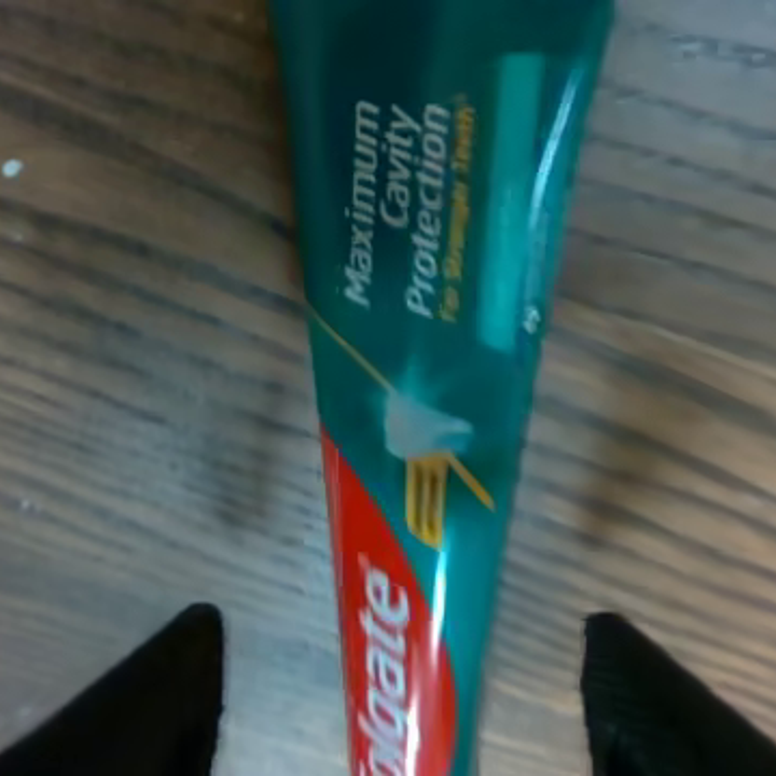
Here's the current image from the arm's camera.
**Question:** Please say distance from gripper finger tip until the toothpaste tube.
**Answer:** ~69 millimeters

